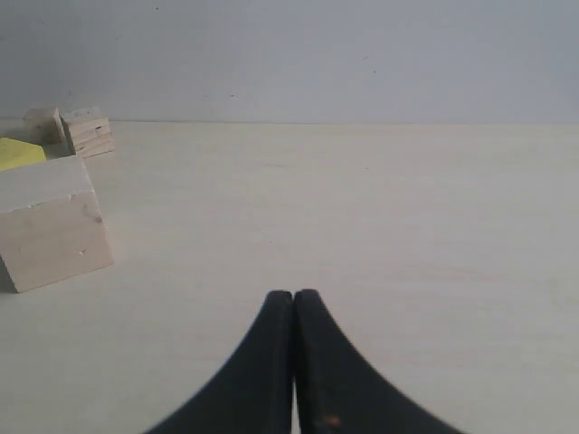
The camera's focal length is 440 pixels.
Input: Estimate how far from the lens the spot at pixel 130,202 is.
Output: 19.7 in
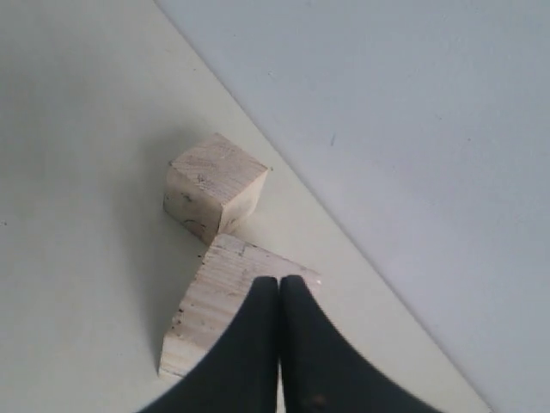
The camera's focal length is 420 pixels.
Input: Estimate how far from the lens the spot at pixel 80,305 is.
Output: 7.8 in
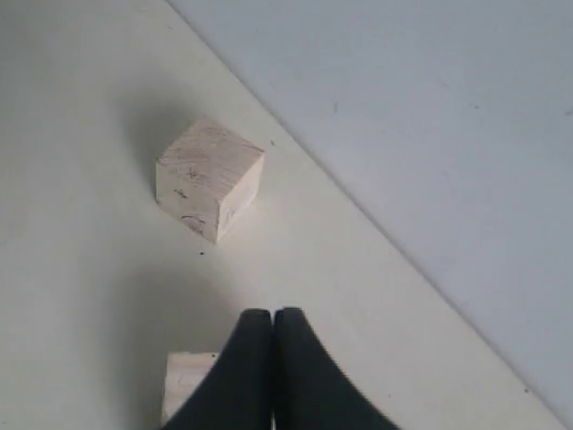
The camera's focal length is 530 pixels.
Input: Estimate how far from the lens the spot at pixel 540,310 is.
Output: 9.1 in
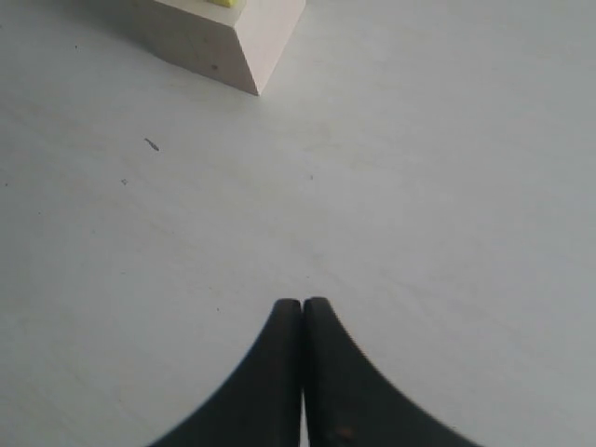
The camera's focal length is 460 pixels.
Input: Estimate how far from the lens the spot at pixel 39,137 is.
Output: 13.4 in
